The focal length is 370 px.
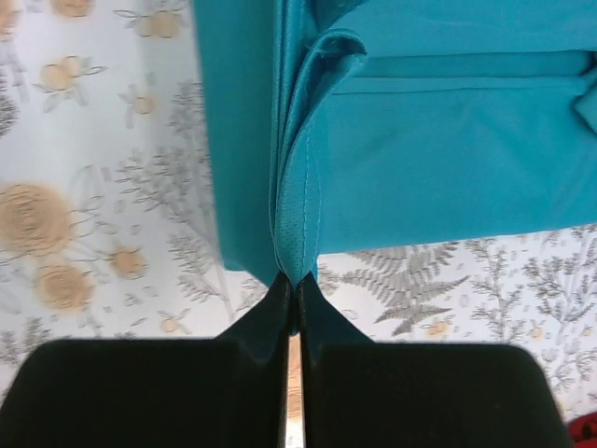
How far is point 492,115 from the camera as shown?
235 millimetres

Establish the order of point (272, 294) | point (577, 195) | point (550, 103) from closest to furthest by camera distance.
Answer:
point (272, 294), point (550, 103), point (577, 195)

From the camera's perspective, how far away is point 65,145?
0.192 meters

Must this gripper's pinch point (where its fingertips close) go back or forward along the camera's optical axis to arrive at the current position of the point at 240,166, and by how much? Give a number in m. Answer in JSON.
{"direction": "forward", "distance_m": 0.055}

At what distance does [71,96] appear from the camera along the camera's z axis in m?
0.187

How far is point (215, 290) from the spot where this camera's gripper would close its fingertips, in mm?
99

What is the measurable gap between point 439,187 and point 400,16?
105 mm

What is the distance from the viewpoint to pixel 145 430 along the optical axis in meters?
0.029

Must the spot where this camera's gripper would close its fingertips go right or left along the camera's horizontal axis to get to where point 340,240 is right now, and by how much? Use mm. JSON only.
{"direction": "right", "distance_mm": 29}

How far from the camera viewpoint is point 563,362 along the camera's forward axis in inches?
12.52

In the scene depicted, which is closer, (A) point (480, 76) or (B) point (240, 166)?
(B) point (240, 166)

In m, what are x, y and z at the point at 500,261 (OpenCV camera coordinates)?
(0.152, 0.025, 0.274)

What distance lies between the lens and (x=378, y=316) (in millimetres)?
263

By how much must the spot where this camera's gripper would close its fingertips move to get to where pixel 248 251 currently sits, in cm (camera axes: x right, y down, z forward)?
(-2.9, -0.5, 7.1)

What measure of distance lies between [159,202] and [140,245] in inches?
1.14

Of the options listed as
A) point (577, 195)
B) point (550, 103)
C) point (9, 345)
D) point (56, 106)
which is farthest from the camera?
point (577, 195)

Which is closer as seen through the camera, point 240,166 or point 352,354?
point 352,354

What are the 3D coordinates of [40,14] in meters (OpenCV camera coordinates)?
(-0.125, -0.103, 0.175)

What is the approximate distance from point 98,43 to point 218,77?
0.061m

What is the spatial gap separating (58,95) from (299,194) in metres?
0.142

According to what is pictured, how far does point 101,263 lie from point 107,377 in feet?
0.673

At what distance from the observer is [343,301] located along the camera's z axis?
0.253m

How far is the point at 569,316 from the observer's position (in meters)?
0.305

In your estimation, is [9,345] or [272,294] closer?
[272,294]

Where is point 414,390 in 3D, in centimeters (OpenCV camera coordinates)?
(1.0, 1.4, 3.1)

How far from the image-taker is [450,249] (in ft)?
0.858

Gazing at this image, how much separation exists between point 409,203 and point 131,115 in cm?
17.4
